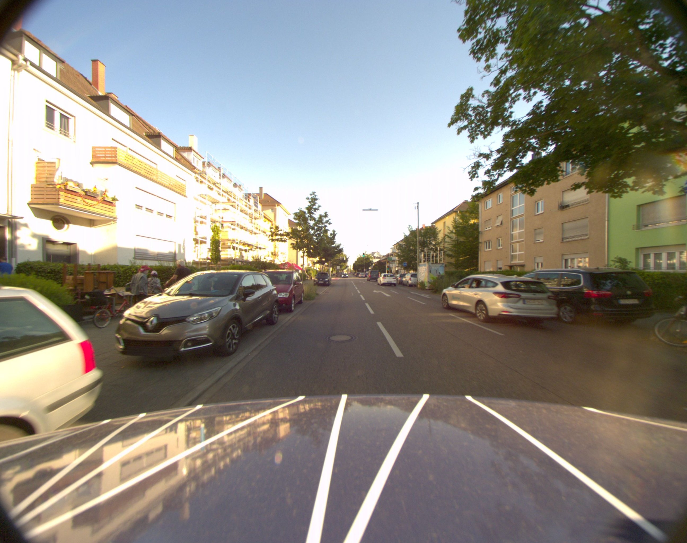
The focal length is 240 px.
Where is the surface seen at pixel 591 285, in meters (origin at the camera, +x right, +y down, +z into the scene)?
(7.05, 0.33, 6.88)

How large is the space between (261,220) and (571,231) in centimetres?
3282

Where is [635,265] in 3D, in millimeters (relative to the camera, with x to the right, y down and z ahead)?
(18673, -534, 15480)

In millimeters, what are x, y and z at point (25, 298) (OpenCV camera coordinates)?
(-7253, 546, 5470)

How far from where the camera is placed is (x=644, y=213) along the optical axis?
15.2 m

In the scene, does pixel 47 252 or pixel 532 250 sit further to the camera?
pixel 532 250

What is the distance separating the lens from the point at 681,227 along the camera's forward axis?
13.4m

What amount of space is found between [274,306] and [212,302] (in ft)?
8.67

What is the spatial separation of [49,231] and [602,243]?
33.5m

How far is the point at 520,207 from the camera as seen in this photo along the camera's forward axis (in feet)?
86.2

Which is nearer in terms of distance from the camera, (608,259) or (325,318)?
(325,318)

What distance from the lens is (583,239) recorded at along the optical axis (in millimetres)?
19131

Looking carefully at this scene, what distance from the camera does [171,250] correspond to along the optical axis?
17977mm

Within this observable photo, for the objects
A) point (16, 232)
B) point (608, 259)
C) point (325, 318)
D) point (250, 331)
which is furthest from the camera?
point (608, 259)

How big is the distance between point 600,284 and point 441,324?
173 inches

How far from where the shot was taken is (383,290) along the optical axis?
2276cm

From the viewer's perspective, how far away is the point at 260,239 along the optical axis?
37.4 m

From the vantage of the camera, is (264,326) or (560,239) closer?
(264,326)

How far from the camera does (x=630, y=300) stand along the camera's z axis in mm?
6685

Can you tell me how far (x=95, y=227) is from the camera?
1352 centimetres

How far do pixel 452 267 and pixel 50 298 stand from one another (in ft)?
148

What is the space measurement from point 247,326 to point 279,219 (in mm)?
43758

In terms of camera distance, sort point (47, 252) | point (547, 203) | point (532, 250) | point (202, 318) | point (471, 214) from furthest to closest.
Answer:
1. point (471, 214)
2. point (532, 250)
3. point (547, 203)
4. point (47, 252)
5. point (202, 318)
